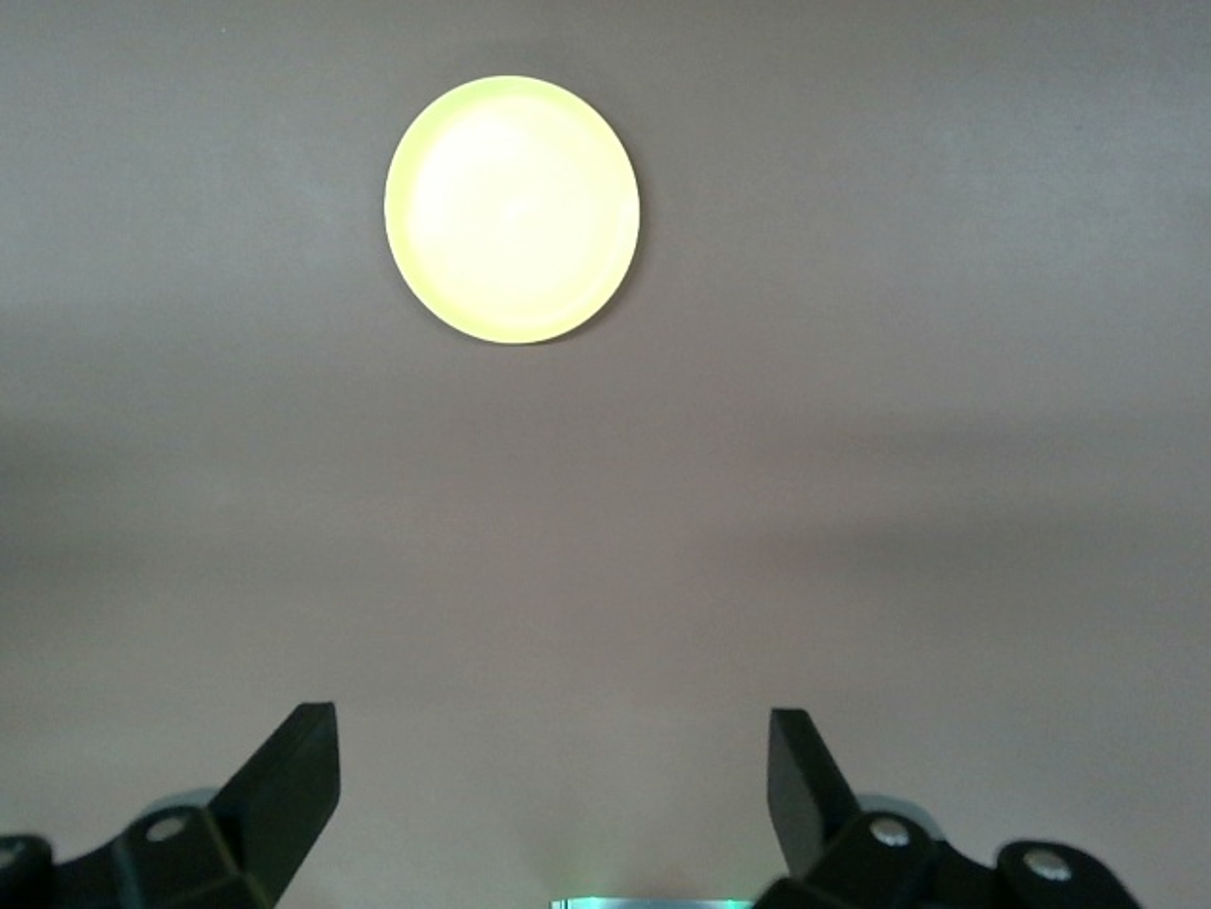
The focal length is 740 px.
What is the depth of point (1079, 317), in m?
0.546
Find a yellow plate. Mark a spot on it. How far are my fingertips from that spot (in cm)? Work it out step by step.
Where the fingertips would meet: pixel (562, 724), depth ≈ 16.4 cm
Yellow plate: pixel (511, 209), depth ≈ 53.7 cm
Forward = object depth - fingertip depth = 53.7 - 16.4 = 37.3 cm
Right of the fingertips ≈ -6.2 cm
Down from the fingertips ≈ -24.2 cm
Distance = √(forward² + right² + down²) = √(37.3² + (-6.2)² + (-24.2)²) = 44.9 cm
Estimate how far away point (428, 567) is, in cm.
61.4
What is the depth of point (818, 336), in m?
0.556
